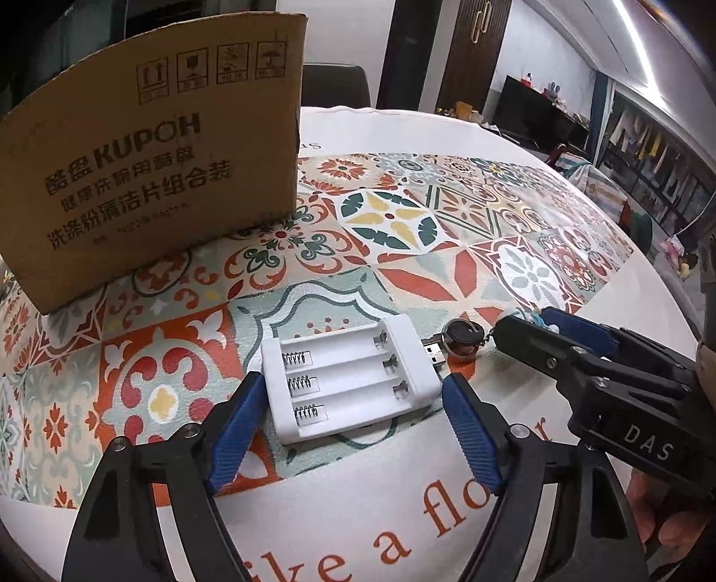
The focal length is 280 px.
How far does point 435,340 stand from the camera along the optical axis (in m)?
0.14

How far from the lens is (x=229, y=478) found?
67mm

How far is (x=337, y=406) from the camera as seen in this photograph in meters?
0.11

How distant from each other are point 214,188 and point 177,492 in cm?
15.8

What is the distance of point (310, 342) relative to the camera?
123mm

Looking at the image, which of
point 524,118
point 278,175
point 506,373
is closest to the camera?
point 506,373

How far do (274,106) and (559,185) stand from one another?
0.58 metres

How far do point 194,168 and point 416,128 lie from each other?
0.46m

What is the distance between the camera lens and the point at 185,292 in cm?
14.4

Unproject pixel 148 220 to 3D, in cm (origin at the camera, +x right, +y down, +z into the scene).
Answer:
(-12.6, -5.1, 12.8)

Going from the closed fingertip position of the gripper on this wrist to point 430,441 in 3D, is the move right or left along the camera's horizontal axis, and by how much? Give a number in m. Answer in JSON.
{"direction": "right", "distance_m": 0.035}

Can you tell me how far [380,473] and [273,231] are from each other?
16.5 cm

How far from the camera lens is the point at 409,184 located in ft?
0.86

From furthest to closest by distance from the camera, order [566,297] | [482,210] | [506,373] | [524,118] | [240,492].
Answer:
1. [524,118]
2. [482,210]
3. [566,297]
4. [506,373]
5. [240,492]

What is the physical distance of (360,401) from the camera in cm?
11.3

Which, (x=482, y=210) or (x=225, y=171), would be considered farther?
(x=482, y=210)

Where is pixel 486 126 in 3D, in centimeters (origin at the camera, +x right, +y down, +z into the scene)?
(129.6, -175.4, 205.9)

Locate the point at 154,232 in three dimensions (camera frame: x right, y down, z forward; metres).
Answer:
(-0.127, -0.046, 0.136)

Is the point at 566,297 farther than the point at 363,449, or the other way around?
the point at 566,297

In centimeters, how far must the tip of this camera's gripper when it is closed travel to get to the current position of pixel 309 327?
3.4

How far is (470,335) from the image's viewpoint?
135 millimetres

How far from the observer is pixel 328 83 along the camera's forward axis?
553 millimetres

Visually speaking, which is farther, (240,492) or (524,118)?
(524,118)

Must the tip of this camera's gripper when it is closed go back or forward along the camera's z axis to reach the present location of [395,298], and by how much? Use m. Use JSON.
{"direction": "forward", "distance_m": 0.030}

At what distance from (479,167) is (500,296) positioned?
11.20 inches

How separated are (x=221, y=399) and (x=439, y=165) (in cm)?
35.3

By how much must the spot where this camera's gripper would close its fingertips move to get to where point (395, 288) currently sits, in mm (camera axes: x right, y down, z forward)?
(25, -45, 36)
